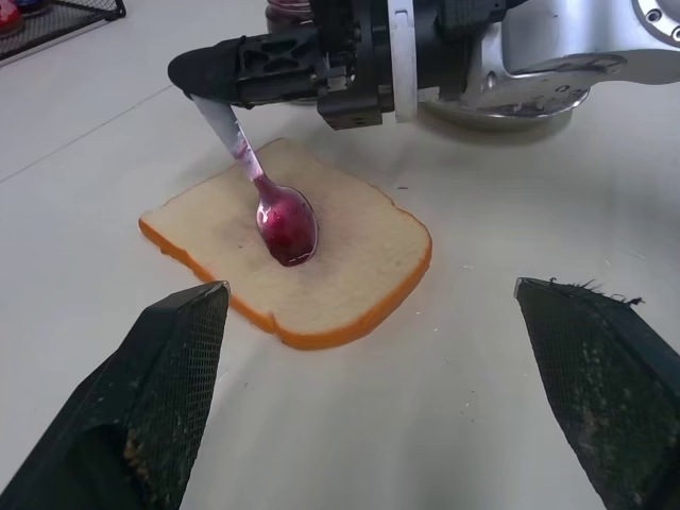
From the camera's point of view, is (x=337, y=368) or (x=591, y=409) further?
(x=337, y=368)

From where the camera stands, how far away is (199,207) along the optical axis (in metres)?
0.228

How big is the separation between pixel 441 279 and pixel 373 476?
0.322 ft

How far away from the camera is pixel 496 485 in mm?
145

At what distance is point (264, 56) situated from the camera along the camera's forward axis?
18.7cm

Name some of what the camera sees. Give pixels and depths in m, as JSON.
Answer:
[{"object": "spoon", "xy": [287, 224], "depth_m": 0.196}]

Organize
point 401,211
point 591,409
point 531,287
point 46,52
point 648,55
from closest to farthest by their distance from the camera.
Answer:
point 591,409
point 531,287
point 648,55
point 401,211
point 46,52

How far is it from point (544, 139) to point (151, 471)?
31.1 centimetres

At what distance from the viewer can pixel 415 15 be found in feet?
0.544

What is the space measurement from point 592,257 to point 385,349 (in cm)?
12.5

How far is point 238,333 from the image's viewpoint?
0.188 m

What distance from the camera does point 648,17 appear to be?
0.515 ft

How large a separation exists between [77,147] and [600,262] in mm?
332

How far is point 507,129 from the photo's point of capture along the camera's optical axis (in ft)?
0.956

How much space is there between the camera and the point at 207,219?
0.222 metres

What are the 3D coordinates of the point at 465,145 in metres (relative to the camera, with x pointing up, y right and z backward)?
(0.078, 0.087, -0.288)

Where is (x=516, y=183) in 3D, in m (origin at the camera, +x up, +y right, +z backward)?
(0.046, 0.111, -0.261)
